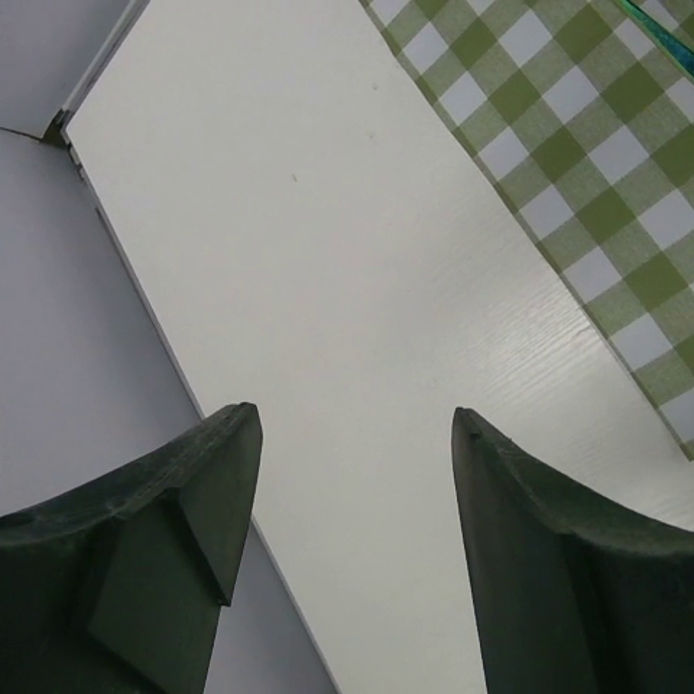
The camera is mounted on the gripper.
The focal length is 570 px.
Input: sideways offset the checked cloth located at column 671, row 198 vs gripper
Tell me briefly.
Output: Probably 17.0 cm right.
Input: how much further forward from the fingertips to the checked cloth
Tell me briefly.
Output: 18.4 cm along the approach axis.
